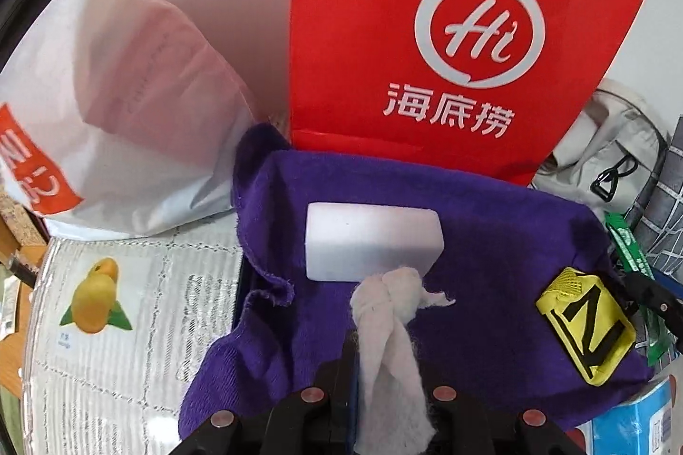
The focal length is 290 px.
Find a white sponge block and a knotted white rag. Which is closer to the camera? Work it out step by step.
White sponge block: at (352, 241), depth ≈ 16.1 cm
Knotted white rag: at (395, 432), depth ≈ 7.2 cm
Comparison: 7.2 < 16.1
Closer to the camera: knotted white rag
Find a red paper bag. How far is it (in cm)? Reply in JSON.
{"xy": [445, 50], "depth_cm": 13.9}
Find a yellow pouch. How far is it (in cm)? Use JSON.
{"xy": [593, 327], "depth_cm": 20.1}
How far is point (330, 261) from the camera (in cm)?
17.4
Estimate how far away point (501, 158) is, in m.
0.22
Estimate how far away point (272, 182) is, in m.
0.19
